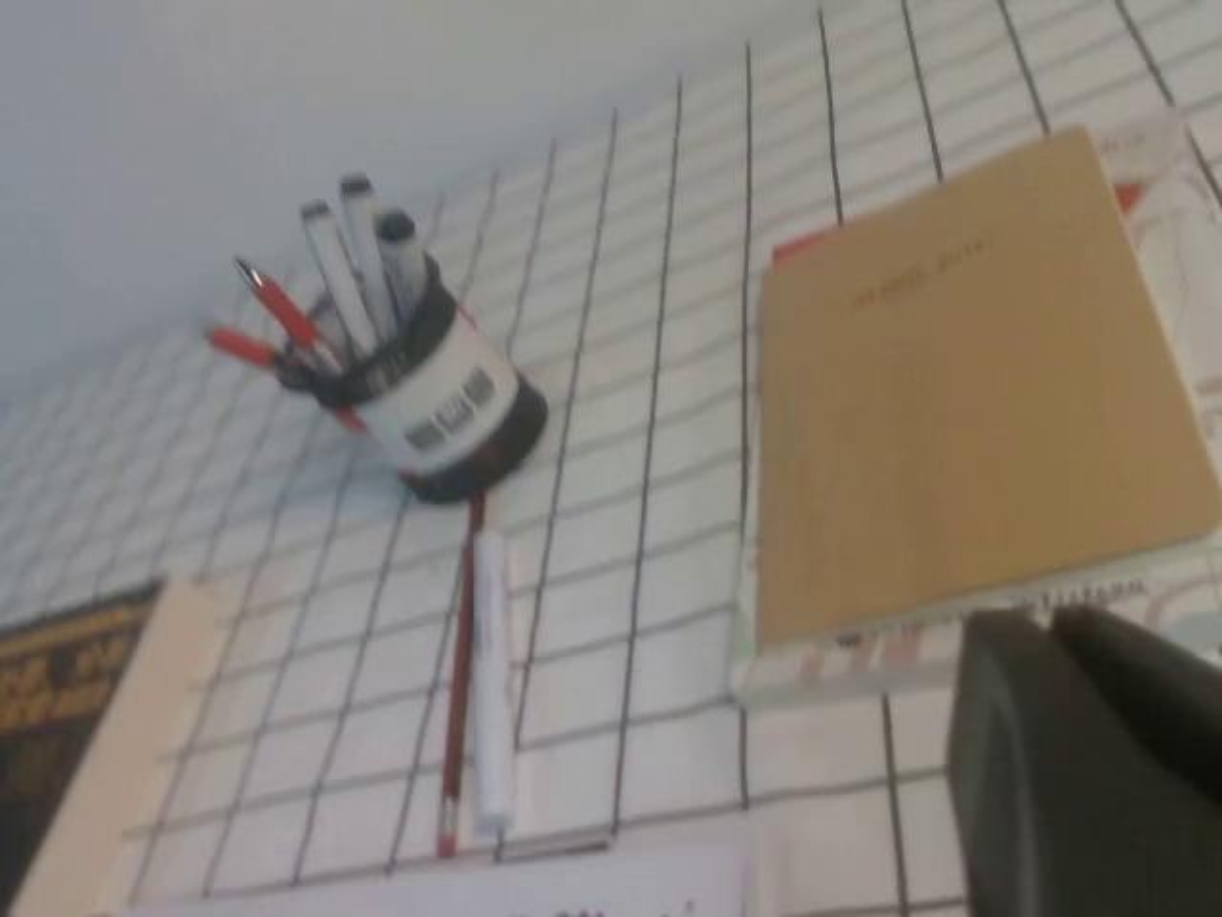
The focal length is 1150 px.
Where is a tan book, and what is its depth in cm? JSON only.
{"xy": [974, 383], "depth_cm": 39.8}
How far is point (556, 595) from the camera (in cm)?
48.2
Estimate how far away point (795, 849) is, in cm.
34.9
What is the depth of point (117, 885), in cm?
51.1
